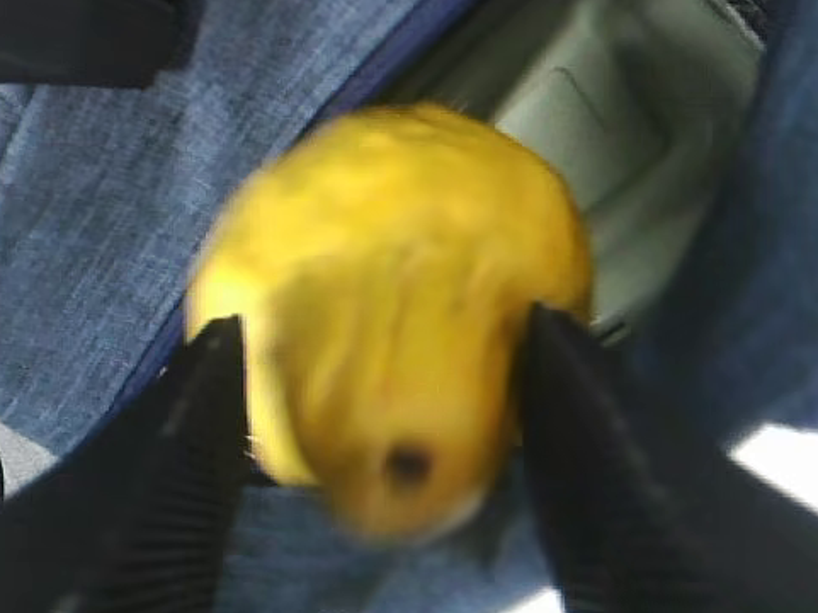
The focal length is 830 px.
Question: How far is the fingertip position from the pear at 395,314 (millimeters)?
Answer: 17

